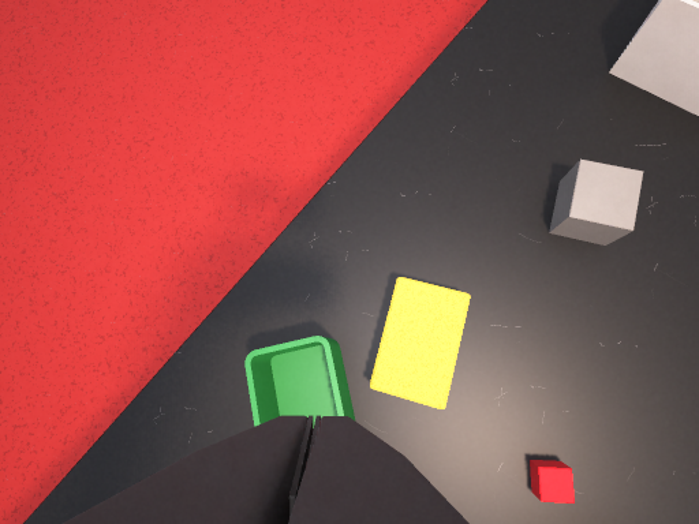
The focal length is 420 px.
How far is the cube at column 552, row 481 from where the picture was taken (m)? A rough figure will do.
0.31
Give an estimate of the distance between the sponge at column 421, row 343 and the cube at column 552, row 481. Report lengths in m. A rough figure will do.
0.14
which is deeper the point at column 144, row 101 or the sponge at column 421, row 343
point at column 144, row 101
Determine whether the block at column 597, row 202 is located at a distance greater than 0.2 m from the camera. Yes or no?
Yes
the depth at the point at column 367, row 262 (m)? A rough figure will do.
0.39
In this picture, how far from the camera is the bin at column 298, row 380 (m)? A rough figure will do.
0.37
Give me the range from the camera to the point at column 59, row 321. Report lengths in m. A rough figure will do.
1.14
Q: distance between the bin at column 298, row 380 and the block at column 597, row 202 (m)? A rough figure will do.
0.29
